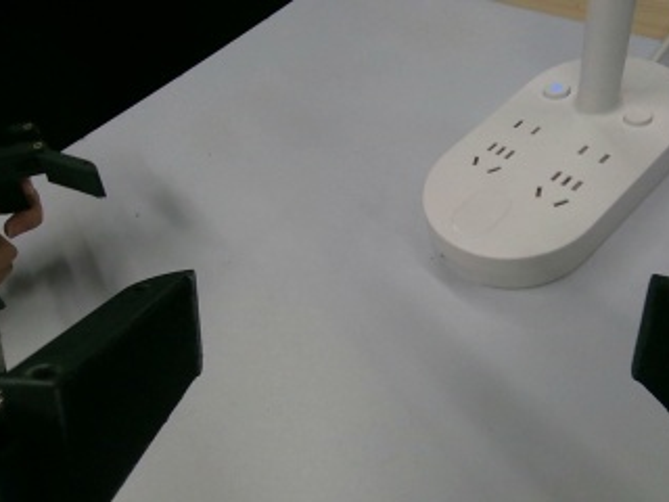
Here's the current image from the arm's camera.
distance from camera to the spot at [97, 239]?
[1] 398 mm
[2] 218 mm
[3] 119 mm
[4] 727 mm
[1]

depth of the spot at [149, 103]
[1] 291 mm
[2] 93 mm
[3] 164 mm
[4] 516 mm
[4]

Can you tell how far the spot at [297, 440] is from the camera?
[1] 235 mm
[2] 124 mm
[1]

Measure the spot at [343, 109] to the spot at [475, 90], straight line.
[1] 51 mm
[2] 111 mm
[2]

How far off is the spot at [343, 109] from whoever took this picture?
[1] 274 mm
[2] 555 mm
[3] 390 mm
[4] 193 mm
[3]

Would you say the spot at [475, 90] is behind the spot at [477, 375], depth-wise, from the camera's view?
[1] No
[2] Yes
[2]

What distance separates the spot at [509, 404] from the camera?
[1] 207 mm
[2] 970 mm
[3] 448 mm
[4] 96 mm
[1]

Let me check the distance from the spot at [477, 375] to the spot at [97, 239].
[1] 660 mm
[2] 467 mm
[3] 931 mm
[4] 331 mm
[4]

